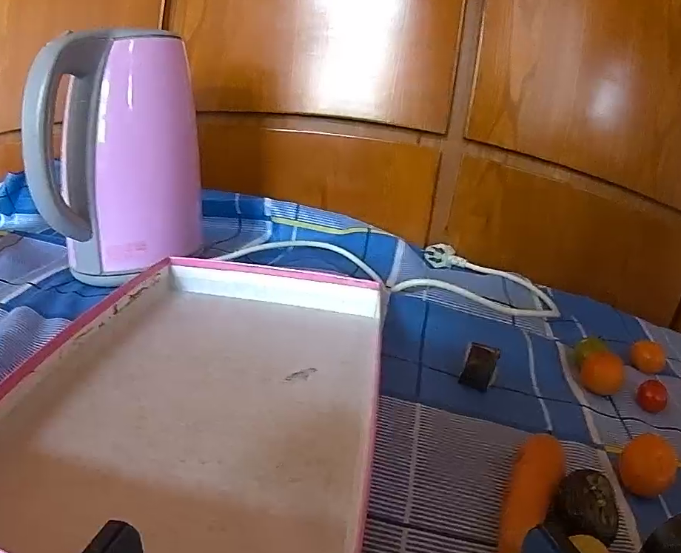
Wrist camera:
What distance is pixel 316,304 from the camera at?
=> 37 cm
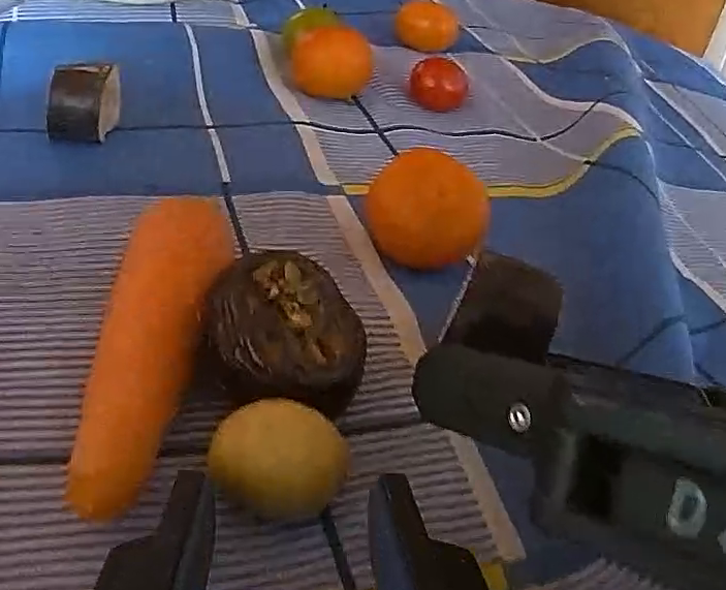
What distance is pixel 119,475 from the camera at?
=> 11 cm
